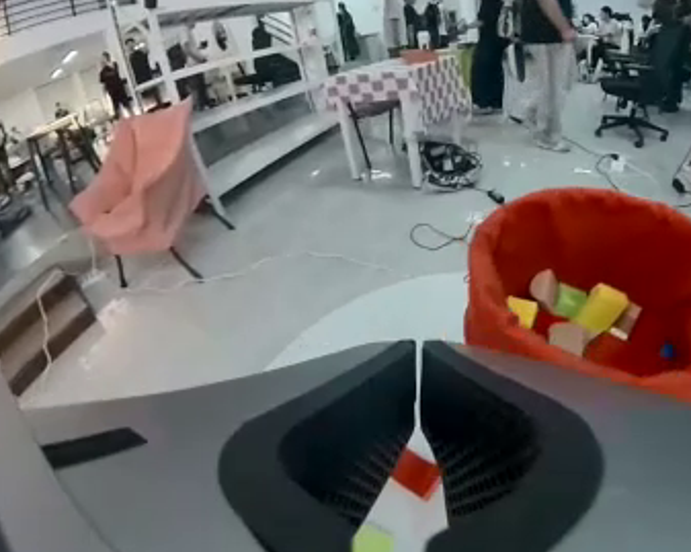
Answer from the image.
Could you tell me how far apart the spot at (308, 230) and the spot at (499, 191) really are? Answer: About 115 cm
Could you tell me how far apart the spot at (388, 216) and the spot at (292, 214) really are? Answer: About 65 cm
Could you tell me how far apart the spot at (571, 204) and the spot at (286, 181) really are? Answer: About 239 cm
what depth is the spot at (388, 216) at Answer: About 171 cm
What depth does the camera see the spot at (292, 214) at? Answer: About 199 cm
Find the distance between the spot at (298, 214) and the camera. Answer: About 197 cm
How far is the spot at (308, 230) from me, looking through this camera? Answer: About 180 cm
